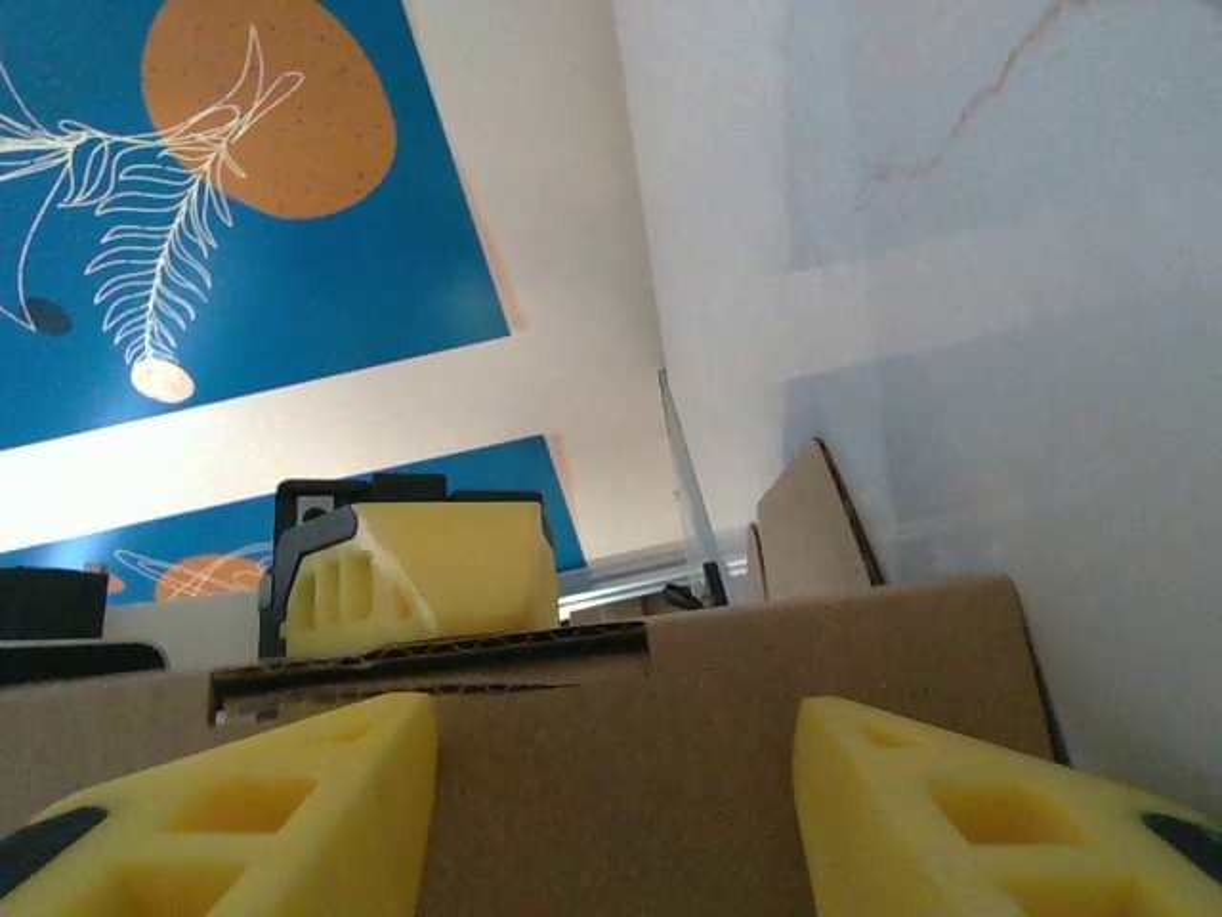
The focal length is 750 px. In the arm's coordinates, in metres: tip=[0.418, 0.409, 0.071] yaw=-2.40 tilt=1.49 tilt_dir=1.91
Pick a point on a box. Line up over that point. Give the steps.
Box: pixel (613, 778)
Where the gripper would land: (917, 670)
Error right in the picture: about 0.006 m, after correcting for the viewing angle (in raw pixels, the point is left of the landing spot)
Error up in the picture: about 0.001 m
Picture right, in the arm's axes = (cos(yaw), sin(yaw)) = (cos(-2.40), sin(-2.40)) = (-0.737, -0.675)
Picture up, in the arm's axes = (-sin(yaw), cos(yaw)) = (0.675, -0.737)
Move = error right * picture right + error up * picture up = 0.006 * (-0.737, -0.675) + 0.001 * (0.675, -0.737) = (-0.004, -0.005) m
New position = tip + move = (0.418, 0.409) + (-0.004, -0.005) = (0.414, 0.404) m
Distance to move = sqrt((-0.004)^2 + (-0.005)^2) = 0.006 m
Lined up already (within 0.02 m)? 0.006 < 0.02, so yes
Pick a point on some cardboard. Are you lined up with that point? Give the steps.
Cardboard: pixel (808, 545)
Where the gripper would land: (917, 670)
Error right in the picture: about 0.007 m, after correcting for the viewing angle (in raw pixels, the point is left of the landing spot)
Error up in the picture: about -0.118 m, after correcting for the viewing angle (in raw pixels, the point is above the landing spot)
Picture right, in the arm's axes = (cos(yaw), sin(yaw)) = (cos(-2.40), sin(-2.40)) = (-0.737, -0.675)
Picture up, in the arm's axes = (-sin(yaw), cos(yaw)) = (0.675, -0.737)
Move = error right * picture right + error up * picture up = 0.007 * (-0.737, -0.675) + (-0.118) * (0.675, -0.737) = (-0.085, 0.082) m
New position = tip + move = (0.418, 0.409) + (-0.085, 0.082) = (0.333, 0.491) m
Distance to move = sqrt((-0.085)^2 + 0.082^2) = 0.118 m
Lined up (within 0.02 m)? 0.118 >= 0.02, so no
